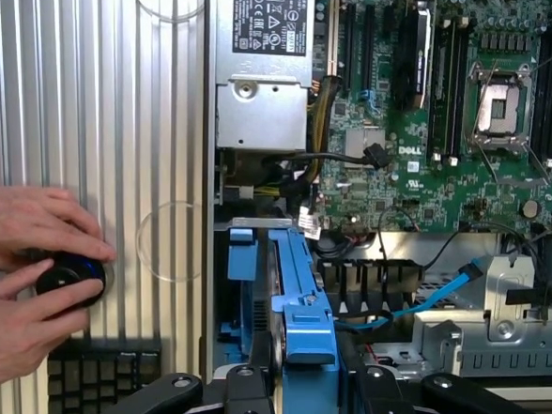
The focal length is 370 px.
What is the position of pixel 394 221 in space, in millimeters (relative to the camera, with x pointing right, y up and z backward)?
(136, -16, -424)

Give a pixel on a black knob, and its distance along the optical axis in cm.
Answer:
(69,279), 37.9 cm

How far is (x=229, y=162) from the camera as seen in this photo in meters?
0.29

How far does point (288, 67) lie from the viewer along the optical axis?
0.828 ft

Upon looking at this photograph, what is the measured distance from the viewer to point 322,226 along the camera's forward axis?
41.7cm

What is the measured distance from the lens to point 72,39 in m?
0.40

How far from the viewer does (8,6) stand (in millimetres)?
390

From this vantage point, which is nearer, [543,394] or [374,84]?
[543,394]

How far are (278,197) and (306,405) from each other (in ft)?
0.83

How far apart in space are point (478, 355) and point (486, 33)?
1.126 ft

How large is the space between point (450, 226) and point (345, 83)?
0.20 meters

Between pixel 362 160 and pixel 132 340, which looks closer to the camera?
pixel 362 160

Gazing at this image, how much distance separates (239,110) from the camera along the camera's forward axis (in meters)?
0.25

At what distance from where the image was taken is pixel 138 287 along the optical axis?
43.3cm

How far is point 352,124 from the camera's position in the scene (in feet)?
1.33

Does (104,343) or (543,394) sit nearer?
(543,394)

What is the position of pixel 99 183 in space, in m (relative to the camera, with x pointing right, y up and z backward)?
(-0.201, 0.027, -0.417)

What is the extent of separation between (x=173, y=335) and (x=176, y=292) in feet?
0.17
